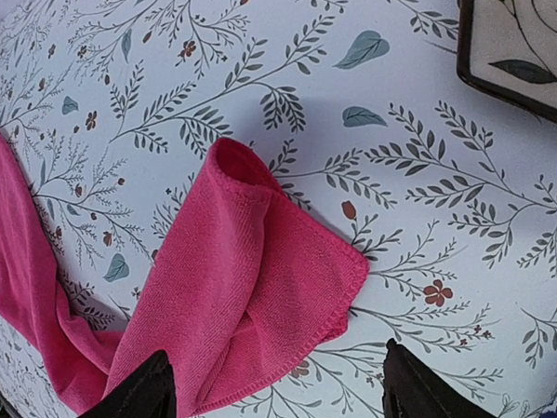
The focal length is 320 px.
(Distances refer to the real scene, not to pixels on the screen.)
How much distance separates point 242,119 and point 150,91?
81 mm

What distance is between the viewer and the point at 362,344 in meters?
0.158

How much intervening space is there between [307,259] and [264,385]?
8.1 cm

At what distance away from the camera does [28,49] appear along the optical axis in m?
0.284

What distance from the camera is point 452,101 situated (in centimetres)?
13.8

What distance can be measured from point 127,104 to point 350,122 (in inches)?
6.42

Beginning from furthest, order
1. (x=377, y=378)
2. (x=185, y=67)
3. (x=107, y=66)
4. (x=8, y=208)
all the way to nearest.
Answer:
(x=8, y=208)
(x=107, y=66)
(x=185, y=67)
(x=377, y=378)

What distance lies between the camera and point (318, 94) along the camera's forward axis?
163 millimetres

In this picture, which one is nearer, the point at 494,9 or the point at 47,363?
the point at 494,9

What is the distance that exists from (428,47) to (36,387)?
55.5 cm

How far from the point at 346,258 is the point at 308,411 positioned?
0.103m

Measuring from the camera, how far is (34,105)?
268 millimetres

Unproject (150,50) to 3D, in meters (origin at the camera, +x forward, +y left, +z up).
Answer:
(0.204, 0.096, 0.118)

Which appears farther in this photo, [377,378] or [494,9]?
[377,378]

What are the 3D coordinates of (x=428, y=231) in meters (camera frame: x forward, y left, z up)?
(0.145, -0.074, -0.011)

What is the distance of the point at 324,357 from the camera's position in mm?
165

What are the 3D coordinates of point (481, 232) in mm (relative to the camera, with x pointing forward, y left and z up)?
(136, -101, -12)

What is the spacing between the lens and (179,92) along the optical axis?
0.636 feet

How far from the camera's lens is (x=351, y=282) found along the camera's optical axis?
0.154 meters

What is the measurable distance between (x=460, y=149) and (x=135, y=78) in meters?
0.222

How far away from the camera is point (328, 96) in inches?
6.33

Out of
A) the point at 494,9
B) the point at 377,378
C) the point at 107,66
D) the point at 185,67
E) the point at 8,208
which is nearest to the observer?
the point at 494,9

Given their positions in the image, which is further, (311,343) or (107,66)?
(107,66)
